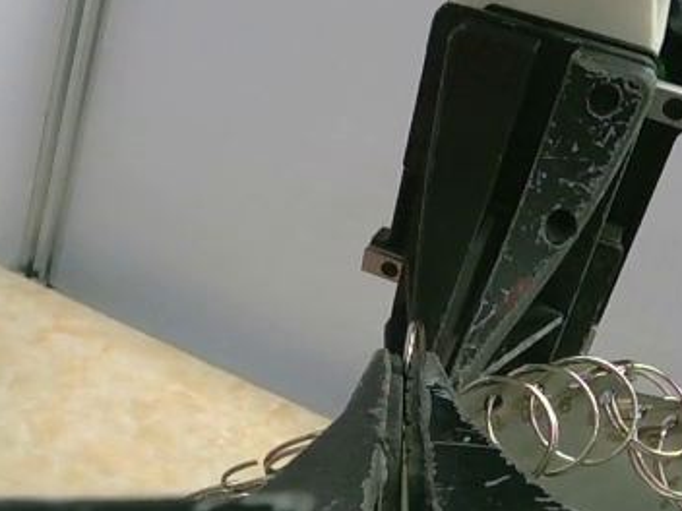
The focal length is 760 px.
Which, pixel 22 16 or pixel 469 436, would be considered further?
pixel 22 16

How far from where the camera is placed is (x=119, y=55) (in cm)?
84.8

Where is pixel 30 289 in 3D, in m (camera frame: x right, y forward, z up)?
(-0.327, 0.827, -0.036)

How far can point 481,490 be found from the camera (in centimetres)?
7.9

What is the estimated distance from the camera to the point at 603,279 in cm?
21.5

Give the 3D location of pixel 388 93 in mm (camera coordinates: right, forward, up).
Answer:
(48, 749, 159)

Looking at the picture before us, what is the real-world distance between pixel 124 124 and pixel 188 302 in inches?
8.24

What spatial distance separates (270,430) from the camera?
0.697 meters

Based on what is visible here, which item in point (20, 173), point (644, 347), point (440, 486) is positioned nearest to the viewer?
point (440, 486)

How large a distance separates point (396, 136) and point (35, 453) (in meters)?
0.426

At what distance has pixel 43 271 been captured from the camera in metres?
0.923

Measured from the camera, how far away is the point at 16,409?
0.621 meters

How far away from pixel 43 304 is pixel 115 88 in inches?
9.77

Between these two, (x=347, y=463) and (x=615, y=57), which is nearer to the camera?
(x=347, y=463)

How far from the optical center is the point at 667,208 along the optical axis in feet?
2.217

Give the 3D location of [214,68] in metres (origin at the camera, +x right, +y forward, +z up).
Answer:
(-0.132, 0.811, 0.196)

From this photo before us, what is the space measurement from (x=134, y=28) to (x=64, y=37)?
0.250 ft

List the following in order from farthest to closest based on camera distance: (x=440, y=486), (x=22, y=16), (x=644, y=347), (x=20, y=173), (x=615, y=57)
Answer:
(x=20, y=173) → (x=22, y=16) → (x=644, y=347) → (x=615, y=57) → (x=440, y=486)

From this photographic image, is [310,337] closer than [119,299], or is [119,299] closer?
[310,337]

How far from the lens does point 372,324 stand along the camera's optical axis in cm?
79.5

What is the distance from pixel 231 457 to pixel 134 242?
1.102ft

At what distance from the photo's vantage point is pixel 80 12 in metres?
0.833

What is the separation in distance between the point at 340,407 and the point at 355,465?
0.748 m
